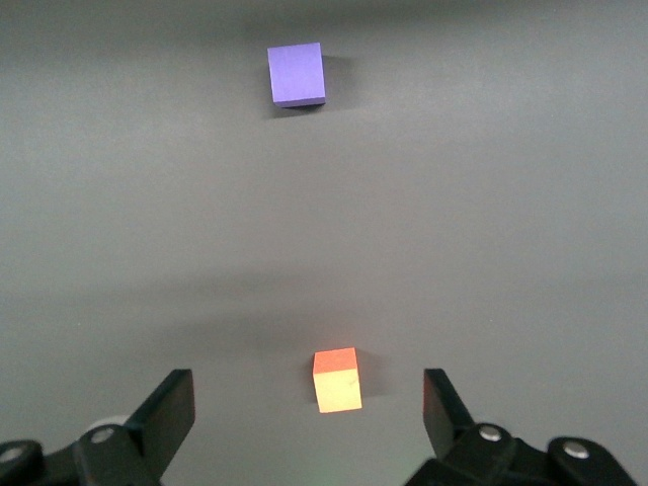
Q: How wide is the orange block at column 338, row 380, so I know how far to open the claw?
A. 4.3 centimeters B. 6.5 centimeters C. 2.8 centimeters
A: B.
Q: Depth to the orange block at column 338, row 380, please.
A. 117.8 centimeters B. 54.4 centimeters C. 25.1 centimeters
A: B.
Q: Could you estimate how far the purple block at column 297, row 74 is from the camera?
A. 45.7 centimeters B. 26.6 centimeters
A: A.
